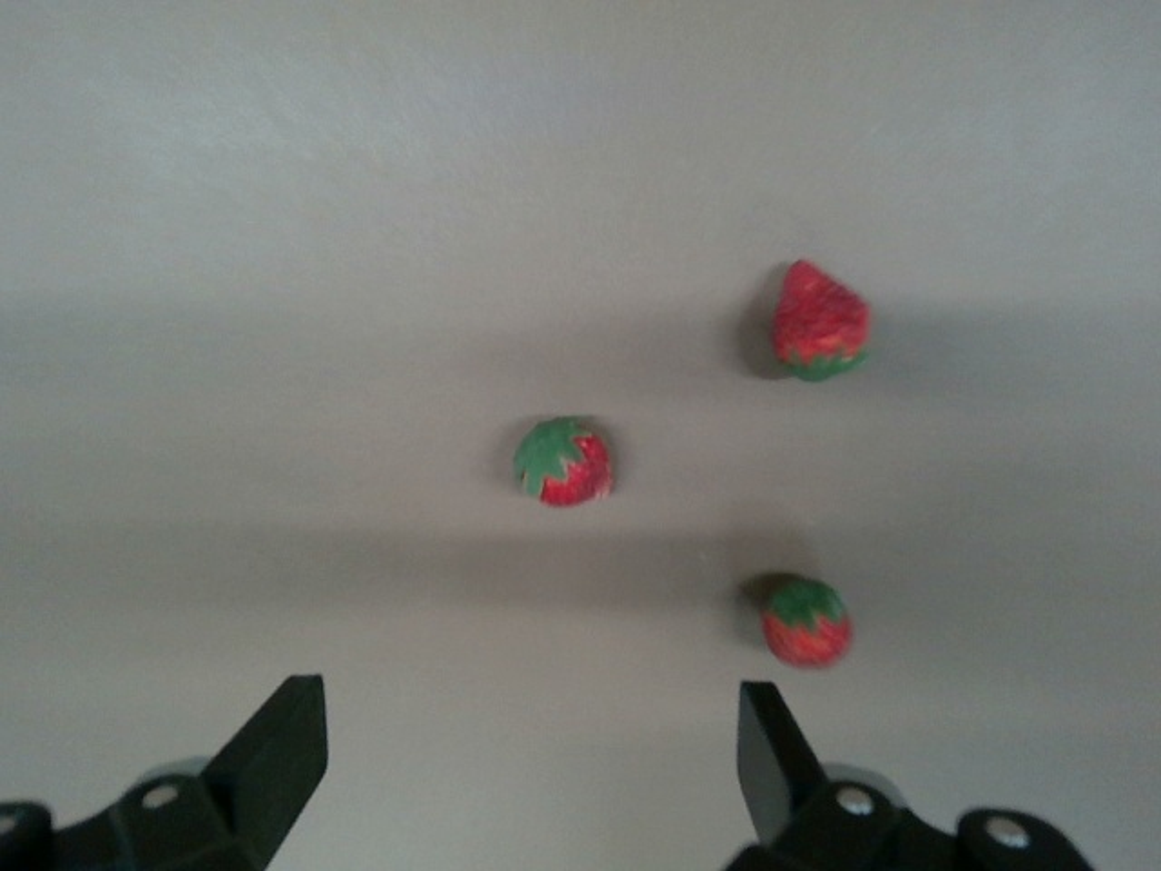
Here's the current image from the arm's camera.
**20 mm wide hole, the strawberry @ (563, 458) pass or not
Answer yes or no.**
No.

